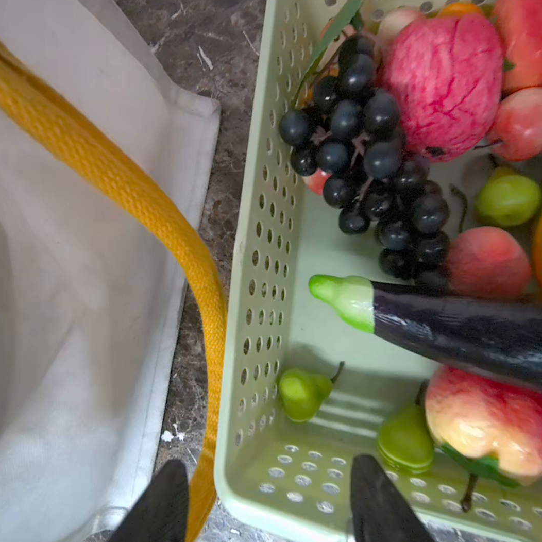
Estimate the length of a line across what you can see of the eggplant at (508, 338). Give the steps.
True size: about 3.5 cm
Edges: (505, 382), (512, 299)
Size in pixels = sqrt((512 - 505)^2 + (382 - 299)^2) = 83 px
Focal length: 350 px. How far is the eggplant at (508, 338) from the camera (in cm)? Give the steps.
Depth = focal length * true size / size in pixels = 350 * 3.5 / 83 = 14.8 cm
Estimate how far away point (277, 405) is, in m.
0.234
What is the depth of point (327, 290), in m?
0.185
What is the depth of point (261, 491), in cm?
17.0
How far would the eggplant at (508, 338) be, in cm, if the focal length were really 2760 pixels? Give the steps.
Depth = focal length * true size / size in pixels = 2760 * 3.5 / 83 = 116.4 cm
